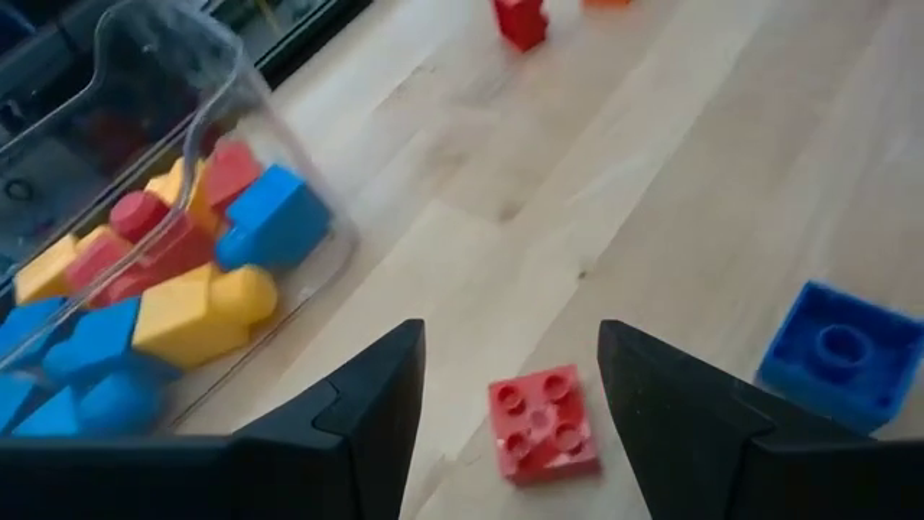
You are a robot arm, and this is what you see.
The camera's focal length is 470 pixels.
### If this photo were rotated 90 degrees clockwise, would the blue single-stud block at (840, 351) end up nearer the top or bottom?
bottom

### If this image were shown on a transparent display and viewed from its back, is the blue single-stud block at (840, 351) to the right or left of the red four-stud block at (542, 423)?
left

